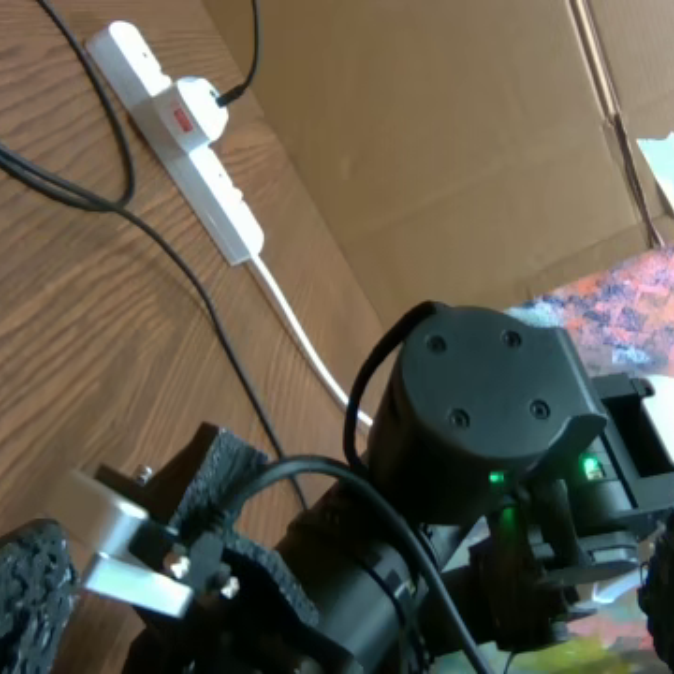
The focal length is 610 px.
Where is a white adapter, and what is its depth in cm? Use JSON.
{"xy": [175, 111], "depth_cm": 45.1}
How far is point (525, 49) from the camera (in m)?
0.813
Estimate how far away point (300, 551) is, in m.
0.220
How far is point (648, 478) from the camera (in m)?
0.255
